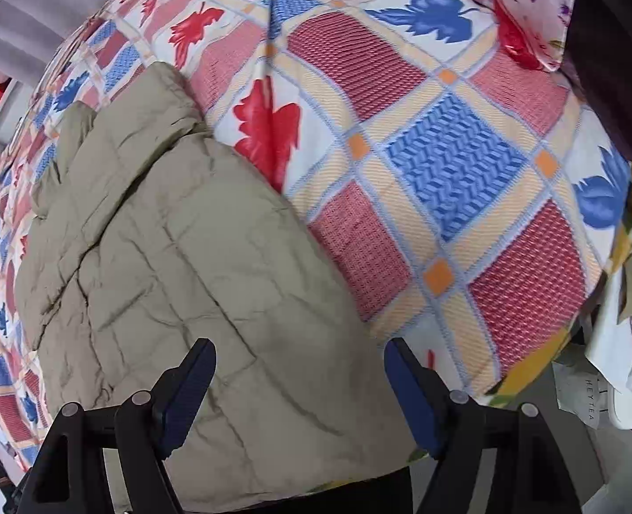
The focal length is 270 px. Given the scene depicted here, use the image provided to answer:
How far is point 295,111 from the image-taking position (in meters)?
0.20

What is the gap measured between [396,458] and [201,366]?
0.432 ft

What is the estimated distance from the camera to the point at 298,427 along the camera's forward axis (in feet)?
0.48

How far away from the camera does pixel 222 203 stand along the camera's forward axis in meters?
0.20

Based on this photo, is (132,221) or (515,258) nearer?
(515,258)

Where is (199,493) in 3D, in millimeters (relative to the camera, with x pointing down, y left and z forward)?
(196, 94, 145)

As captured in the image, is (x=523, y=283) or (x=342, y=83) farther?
(x=342, y=83)

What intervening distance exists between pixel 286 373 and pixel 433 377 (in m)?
0.10

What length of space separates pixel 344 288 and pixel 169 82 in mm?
300

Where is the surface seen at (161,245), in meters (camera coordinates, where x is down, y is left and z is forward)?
(-0.012, 0.137, 0.215)

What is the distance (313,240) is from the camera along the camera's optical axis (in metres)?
0.18

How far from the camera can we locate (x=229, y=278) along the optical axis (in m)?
0.18

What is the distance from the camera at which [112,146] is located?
25.9 centimetres

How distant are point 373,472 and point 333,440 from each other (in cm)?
3.6

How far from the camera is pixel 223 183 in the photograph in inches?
7.75

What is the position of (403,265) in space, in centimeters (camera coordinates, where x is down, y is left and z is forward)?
(0.5, -5.8, 17.4)

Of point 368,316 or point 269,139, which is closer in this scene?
point 368,316

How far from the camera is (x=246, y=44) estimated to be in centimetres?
22.9

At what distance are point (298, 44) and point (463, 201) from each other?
0.21 m

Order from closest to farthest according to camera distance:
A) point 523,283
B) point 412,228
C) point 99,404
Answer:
point 523,283 < point 412,228 < point 99,404

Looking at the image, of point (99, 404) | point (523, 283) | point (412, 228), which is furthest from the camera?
point (99, 404)

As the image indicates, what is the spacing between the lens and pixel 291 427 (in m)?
0.15

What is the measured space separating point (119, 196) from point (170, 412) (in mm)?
273
